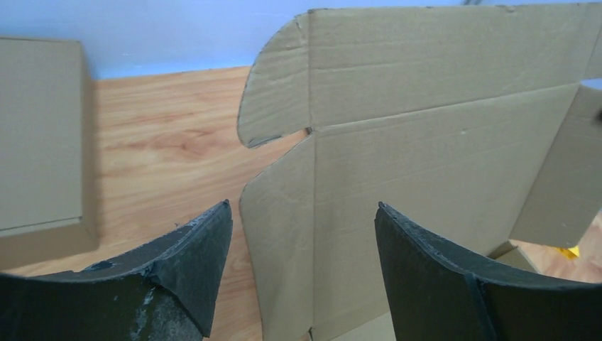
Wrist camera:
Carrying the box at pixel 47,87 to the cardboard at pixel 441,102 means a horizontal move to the right in the frame.
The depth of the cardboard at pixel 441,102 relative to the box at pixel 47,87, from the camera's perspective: closer.
